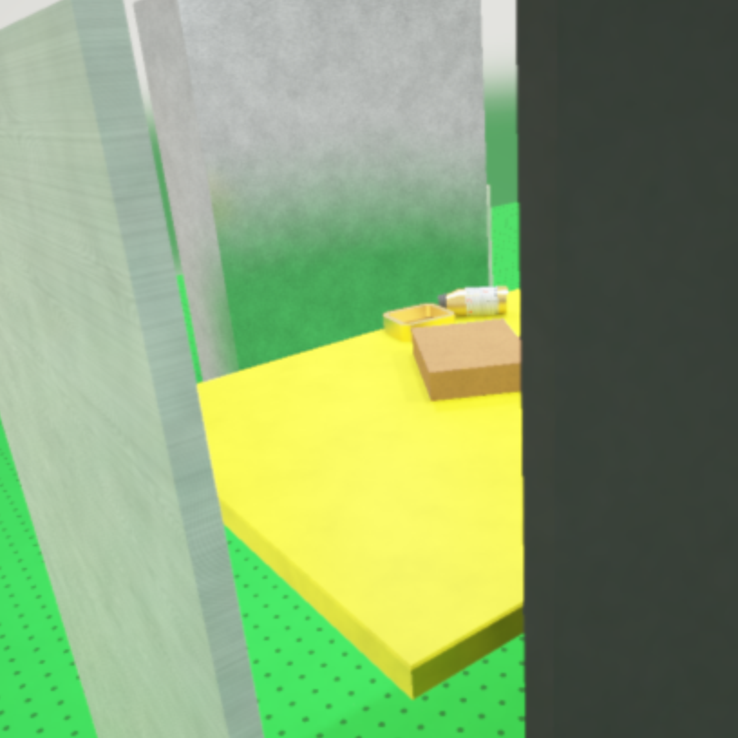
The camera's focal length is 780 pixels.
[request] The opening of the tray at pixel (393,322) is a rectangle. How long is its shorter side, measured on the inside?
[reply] 6.7 cm
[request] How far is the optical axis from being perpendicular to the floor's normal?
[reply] 20°
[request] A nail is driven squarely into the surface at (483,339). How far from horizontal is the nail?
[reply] 90°
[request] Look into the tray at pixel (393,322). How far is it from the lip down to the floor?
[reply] 1.9 cm
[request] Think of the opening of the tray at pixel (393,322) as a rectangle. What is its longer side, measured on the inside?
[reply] 7.6 cm
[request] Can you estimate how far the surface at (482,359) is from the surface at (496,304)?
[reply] 29.2 cm
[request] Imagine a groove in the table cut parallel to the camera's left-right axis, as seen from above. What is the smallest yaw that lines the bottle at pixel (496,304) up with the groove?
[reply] 6°
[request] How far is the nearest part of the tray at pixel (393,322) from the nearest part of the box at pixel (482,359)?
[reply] 5.4 cm
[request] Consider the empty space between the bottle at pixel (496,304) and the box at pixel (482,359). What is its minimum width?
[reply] 12.7 cm
